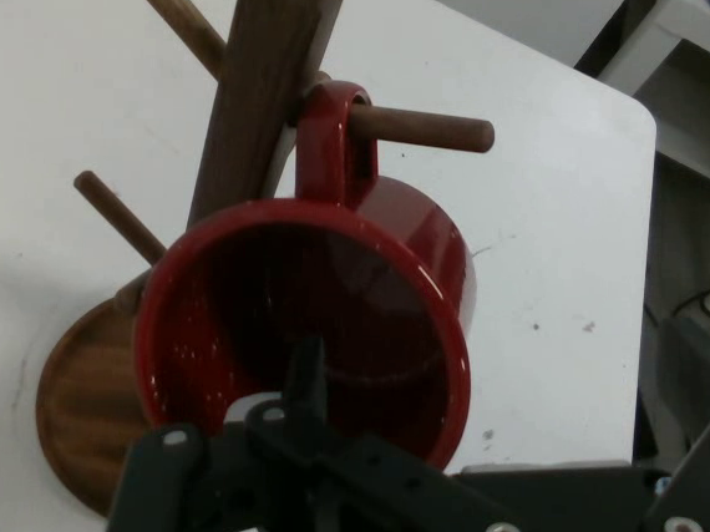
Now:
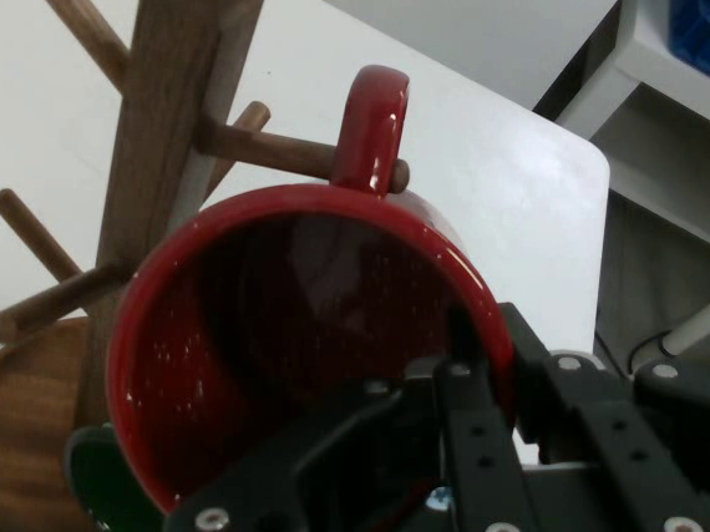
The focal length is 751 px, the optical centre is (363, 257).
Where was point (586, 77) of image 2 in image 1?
[623, 35]
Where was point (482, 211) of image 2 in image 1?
[530, 175]
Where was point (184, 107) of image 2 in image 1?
[281, 87]
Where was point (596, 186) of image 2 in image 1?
[642, 144]
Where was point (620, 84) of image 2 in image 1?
[662, 40]
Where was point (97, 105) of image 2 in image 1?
[153, 82]
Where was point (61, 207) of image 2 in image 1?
[126, 183]
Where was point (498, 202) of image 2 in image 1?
[546, 165]
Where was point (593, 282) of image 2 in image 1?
[643, 242]
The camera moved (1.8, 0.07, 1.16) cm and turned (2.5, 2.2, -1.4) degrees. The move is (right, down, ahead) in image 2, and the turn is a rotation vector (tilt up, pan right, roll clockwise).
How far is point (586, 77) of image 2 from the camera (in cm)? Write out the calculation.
In image 1: (623, 35)
Lens distortion: small
With the camera's turn undone = (623, 35) rotated by (-2.5, -2.2, 1.4) degrees = (593, 79)
Disparity in x = 593 - 586 = 7 px, too small to triangulate
Depth by eye ~ 150.6 cm
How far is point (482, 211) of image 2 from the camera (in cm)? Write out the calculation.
In image 1: (530, 175)
Lens distortion: small
With the camera's turn undone = (530, 175) rotated by (-2.5, -2.2, 1.4) degrees = (501, 212)
Disparity in x = 501 - 482 = 19 px
Pixels from centre = 501 - 363 = 138 px
Depth = (focal length * move right - pixels from centre * move ahead) / disparity = (751 * 1.8 - 138 * 1.16) / 19 = (1351.8 - 160.08) / 19 = 1191.72 / 19 = 62.7 cm
